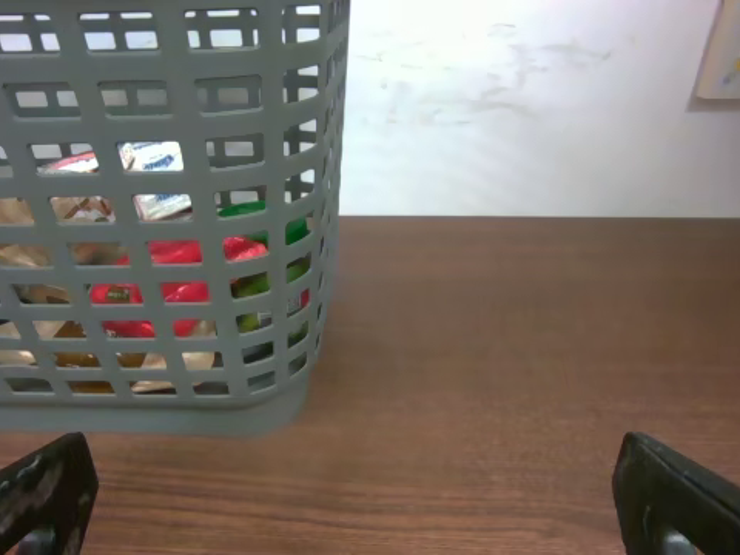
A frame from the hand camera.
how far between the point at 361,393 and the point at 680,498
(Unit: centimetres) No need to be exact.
28 cm
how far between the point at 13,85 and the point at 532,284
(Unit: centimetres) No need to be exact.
41 cm
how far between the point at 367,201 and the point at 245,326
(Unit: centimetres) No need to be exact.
37 cm
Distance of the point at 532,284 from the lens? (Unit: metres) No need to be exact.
0.47 m
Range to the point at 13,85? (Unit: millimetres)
187 mm
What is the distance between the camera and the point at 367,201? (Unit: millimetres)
616 mm
